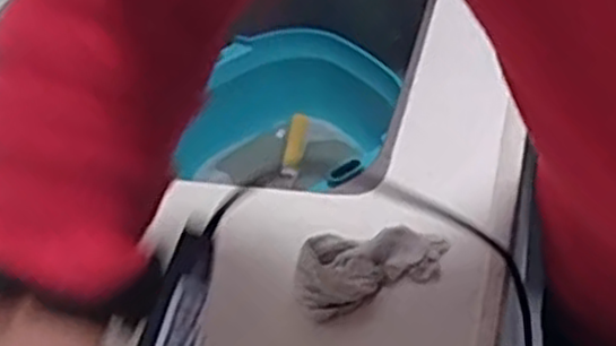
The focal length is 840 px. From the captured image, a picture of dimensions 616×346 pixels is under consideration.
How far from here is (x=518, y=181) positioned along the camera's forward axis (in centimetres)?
53.2

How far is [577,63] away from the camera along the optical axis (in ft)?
0.721

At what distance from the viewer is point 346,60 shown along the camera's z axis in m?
0.905

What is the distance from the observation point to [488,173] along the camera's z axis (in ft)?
1.871

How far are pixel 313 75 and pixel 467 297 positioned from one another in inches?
18.37

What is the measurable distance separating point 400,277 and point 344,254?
37mm

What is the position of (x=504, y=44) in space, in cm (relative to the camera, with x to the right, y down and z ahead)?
(5.7, -3.7, 24.1)

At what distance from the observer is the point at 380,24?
947 millimetres

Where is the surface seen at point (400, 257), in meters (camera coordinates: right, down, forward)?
(0.056, 0.051, 0.495)

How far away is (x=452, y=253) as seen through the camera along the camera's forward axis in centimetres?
49.7

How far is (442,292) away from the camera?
1.581ft

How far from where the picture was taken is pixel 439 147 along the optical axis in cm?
58.7

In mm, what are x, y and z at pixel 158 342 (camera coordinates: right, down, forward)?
(-67, 77, 386)

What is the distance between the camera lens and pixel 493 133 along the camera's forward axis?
1.921ft

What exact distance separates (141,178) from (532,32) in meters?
0.205

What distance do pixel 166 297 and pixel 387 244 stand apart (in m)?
0.153
